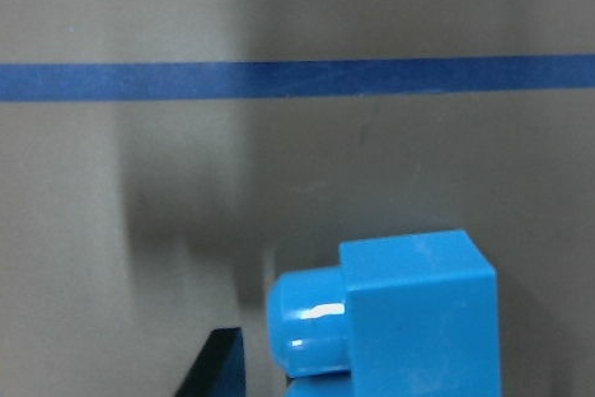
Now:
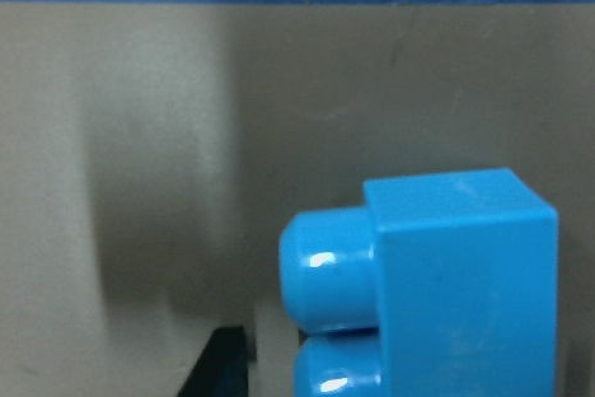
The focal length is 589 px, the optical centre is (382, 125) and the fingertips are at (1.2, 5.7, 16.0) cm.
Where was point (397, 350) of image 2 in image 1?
[365, 391]
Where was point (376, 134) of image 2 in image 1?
[350, 202]
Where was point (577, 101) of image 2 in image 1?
[520, 171]
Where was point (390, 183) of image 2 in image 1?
[362, 245]
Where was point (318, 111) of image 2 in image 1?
[300, 184]
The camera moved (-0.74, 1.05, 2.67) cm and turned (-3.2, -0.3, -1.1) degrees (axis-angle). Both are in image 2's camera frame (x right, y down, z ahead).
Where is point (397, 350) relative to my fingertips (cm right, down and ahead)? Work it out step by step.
Same point in image 1: (365, 391)
Lens distortion: small
Corrected for the turn = (365, 391) rotated by (3.2, 0.3, 1.1) degrees = (364, 352)
Shift in x = 364 − 397 = -33 px
Pixels from centre = 364 − 382 = -18 px
Depth = (focal length × move right − pixels from centre × move ahead) ÷ shift = (589 × (-0.74) − (-18) × 2.67) ÷ (-33) = (-435.86 − (-48.06)) ÷ (-33) = -387.8 ÷ (-33) = 11.8 cm
Right of the camera = (x − centre x) × depth ÷ focal length = (397 − 382) × 11.8 ÷ 589 = 0.3 cm
Down from the camera = (y − centre y) × depth ÷ focal length = (350 − 125) × 11.8 ÷ 589 = 4.5 cm
From the fingertips = (right, down, depth) − fingertips = (0.3, 4.5, 11.8) − (1.2, 5.7, 16.0) = (-0.9, -1.2, -4.2) cm
Between the fingers? maybe
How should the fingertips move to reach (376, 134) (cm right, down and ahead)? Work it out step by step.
Same point in image 1: (350, 202)
Lens distortion: small
Corrected for the turn = (350, 202) rotated by (3.2, 0.3, 1.1) degrees = (352, 168)
Shift in y = 168 − 134 = 34 px
Pixels from centre = 168 − 125 = 43 px
Depth = (focal length × move down − pixels from centre × move ahead) ÷ shift = (589 × 1.05 − 43 × 2.67) ÷ 34 = (618.45 − 114.81) ÷ 34 = 503.64 ÷ 34 = 14.8 cm
Right of the camera = (x − centre x) × depth ÷ focal length = (376 − 382) × 14.8 ÷ 589 = -0.2 cm
Down from the camera = (y − centre y) × depth ÷ focal length = (134 − 125) × 14.8 ÷ 589 = 0.2 cm
From the fingertips = (right, down, depth) − fingertips = (-0.2, 0.2, 14.8) − (1.2, 5.7, 16.0) = (-1.4, -5.5, -1.2) cm
Between the fingers? no
